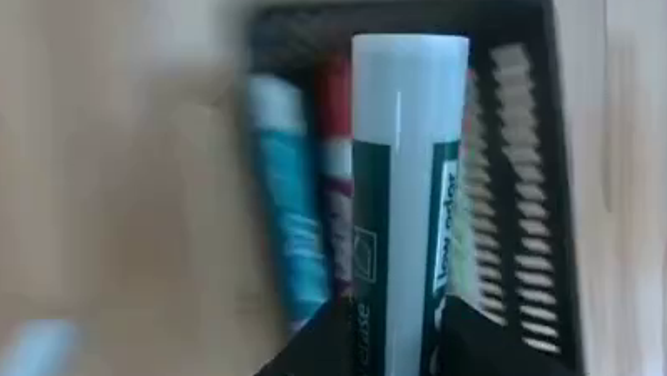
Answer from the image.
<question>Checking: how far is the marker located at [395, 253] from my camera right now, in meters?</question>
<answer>About 0.082 meters</answer>
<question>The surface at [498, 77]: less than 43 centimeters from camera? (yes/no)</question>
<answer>Yes</answer>
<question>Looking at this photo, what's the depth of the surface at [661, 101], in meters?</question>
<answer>About 0.307 meters</answer>
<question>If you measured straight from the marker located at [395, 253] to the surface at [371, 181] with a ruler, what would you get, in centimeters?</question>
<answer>About 1.2 centimeters</answer>
